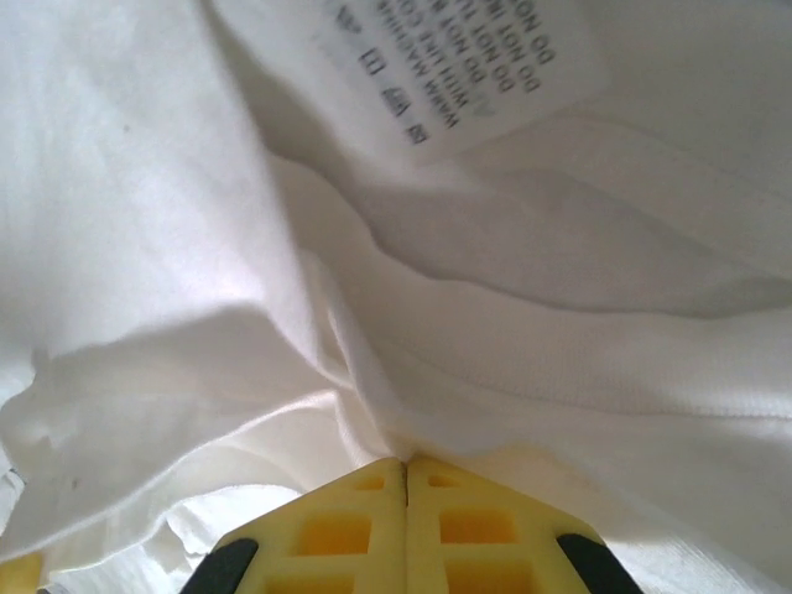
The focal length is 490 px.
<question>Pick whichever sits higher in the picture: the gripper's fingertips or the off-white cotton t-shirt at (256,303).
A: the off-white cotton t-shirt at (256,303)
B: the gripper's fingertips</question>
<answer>A</answer>
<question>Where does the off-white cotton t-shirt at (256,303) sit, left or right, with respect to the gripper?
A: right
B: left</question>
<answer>B</answer>
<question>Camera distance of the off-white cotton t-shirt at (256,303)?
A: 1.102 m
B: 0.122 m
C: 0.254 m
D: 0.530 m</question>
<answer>B</answer>
